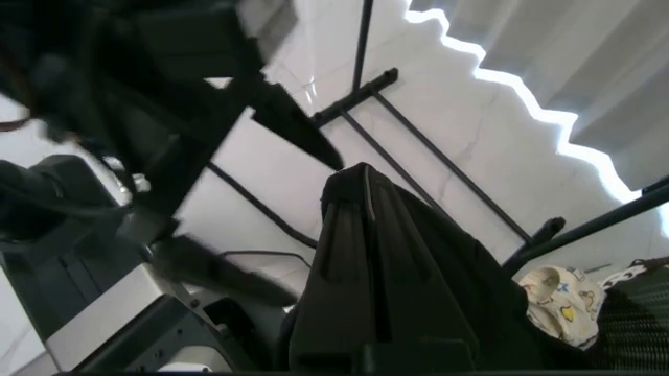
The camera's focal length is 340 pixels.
Range to the surface at x=345, y=63? I need it in centimetres. A rough figure will do.
124
Which one's nearer, the surface at x=569, y=309 or the surface at x=256, y=160?
surface at x=569, y=309
Give me the range from the camera to the surface at x=521, y=95. I need it in centimetres. A rough figure will do.
121
How far into the scene is the surface at x=246, y=164, counting from the camera? I need it in centimetres. A rough figure will do.
106
